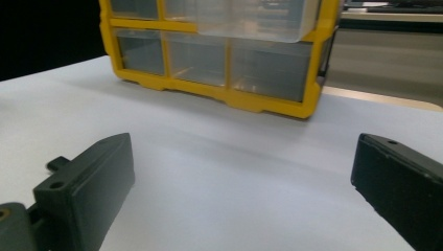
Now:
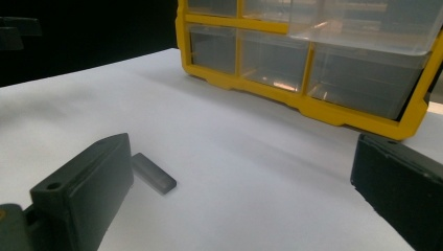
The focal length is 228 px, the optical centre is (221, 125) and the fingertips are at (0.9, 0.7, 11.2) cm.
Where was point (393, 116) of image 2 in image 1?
[298, 99]
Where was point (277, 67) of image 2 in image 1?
[206, 66]
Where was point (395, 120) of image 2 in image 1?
[300, 102]
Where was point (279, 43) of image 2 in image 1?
[200, 42]
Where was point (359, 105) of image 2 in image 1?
[273, 92]
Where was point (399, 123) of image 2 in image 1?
[302, 104]
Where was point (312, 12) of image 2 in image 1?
[221, 11]
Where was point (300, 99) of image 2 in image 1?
[225, 93]
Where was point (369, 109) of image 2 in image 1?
[281, 95]
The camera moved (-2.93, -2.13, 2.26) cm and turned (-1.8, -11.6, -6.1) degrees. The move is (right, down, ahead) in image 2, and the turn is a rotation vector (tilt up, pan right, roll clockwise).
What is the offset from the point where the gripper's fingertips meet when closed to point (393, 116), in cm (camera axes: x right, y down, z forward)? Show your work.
Same point in image 1: (298, 99)
Lens distortion: small
Corrected for the turn = (298, 99) rotated by (1.8, 11.6, 6.1) degrees = (357, 101)
Parallax in x = 357 − 393 = -36 px
Pixels from centre = 357 − 221 = 136 px
Depth = (focal length × move right − pixels from centre × move ahead) / parallax = (228 × (-2.93) − 136 × 2.26) / (-36) = (-668.04 − 307.36) / (-36) = -975.4 / (-36) = 27.1 cm
Right of the camera ≈ 20.7 cm
Down from the camera ≈ -1.0 cm
From the fingertips = (right, down, depth) − fingertips = (20.7, -1.0, 27.1) − (0.9, 0.7, 11.2) = (19.8, -1.7, 15.9) cm
Between the fingers? no
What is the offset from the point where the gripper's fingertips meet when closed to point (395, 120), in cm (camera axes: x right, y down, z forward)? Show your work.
Same point in image 1: (300, 102)
Lens distortion: small
Corrected for the turn = (300, 102) rotated by (1.8, 11.6, 6.1) degrees = (359, 104)
Parallax in x = 359 − 395 = -36 px
Pixels from centre = 359 − 221 = 138 px
Depth = (focal length × move right − pixels from centre × move ahead) / parallax = (228 × (-2.93) − 138 × 2.26) / (-36) = (-668.04 − 311.88) / (-36) = -979.92 / (-36) = 27.2 cm
Right of the camera ≈ 21.0 cm
Down from the camera ≈ -0.5 cm
From the fingertips = (right, down, depth) − fingertips = (21.0, -0.5, 27.2) − (0.9, 0.7, 11.2) = (20.1, -1.2, 16.0) cm
Between the fingers? no
